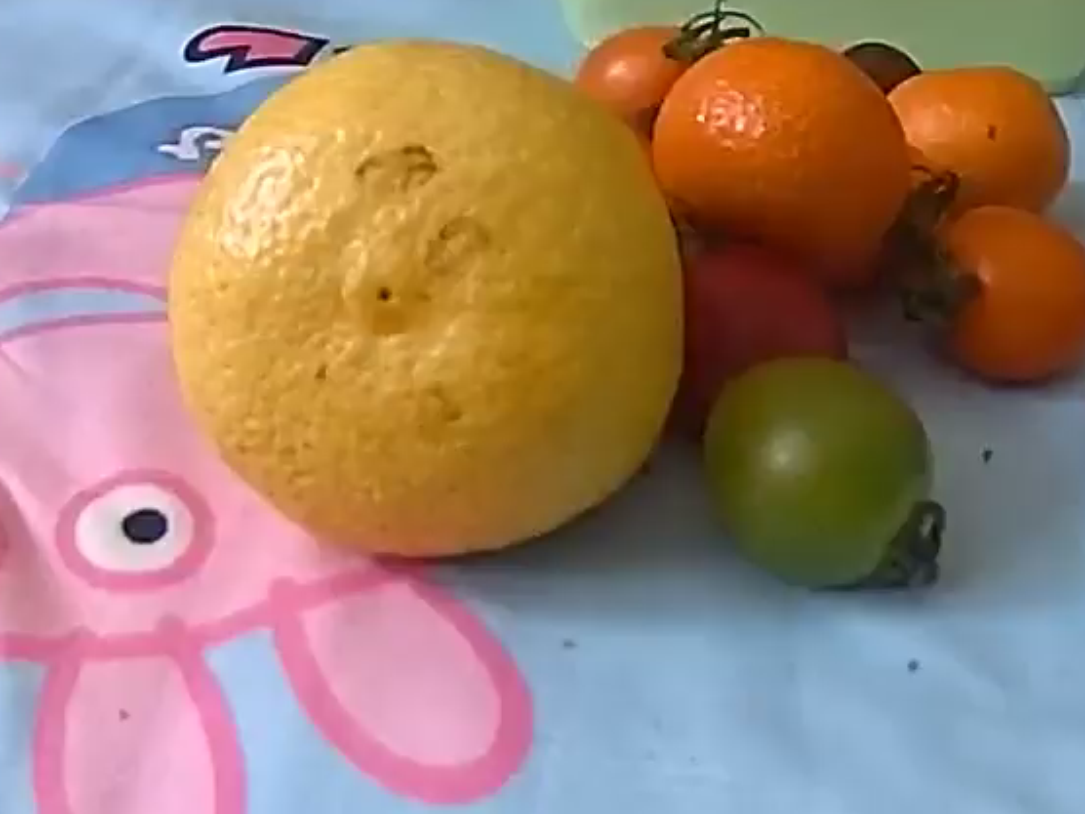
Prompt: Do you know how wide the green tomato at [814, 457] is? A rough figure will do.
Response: ~3 cm

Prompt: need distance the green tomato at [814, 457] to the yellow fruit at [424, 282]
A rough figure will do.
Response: ~5 cm

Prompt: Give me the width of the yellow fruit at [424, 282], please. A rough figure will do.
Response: ~6 cm

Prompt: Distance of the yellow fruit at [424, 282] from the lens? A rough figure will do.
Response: ~16 cm

